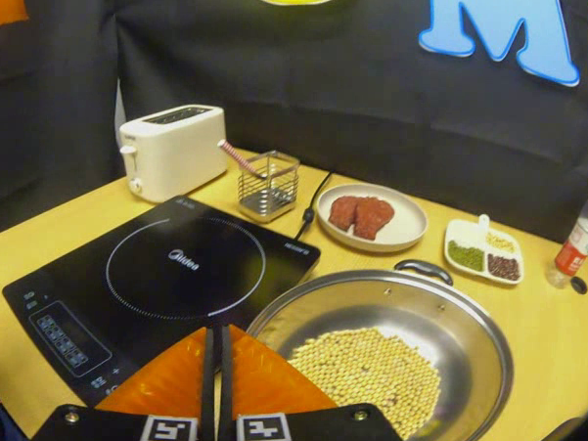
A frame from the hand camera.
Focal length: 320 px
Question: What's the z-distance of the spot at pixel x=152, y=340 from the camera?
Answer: 25.6 centimetres.

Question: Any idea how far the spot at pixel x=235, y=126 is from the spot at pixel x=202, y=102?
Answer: 12.9 centimetres.

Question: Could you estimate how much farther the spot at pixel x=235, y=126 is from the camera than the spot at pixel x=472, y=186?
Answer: 20.6 centimetres.

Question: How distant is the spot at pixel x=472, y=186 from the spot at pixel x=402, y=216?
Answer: 19.4 centimetres.

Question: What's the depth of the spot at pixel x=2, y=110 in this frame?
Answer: 64.3 centimetres.

